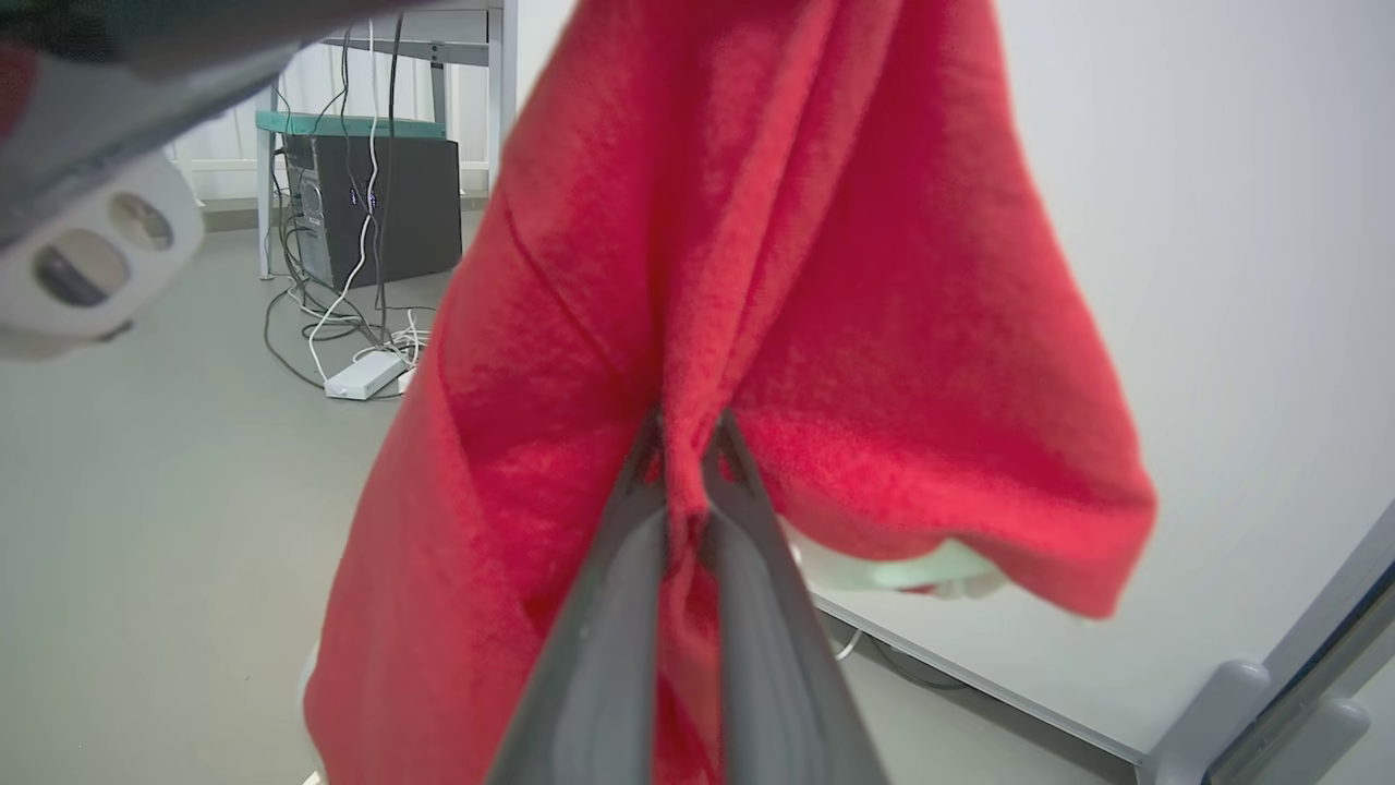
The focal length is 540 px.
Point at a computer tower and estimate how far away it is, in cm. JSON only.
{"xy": [414, 197], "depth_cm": 184.7}
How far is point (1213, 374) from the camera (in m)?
0.427
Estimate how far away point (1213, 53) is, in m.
0.368
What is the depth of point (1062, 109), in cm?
42.7
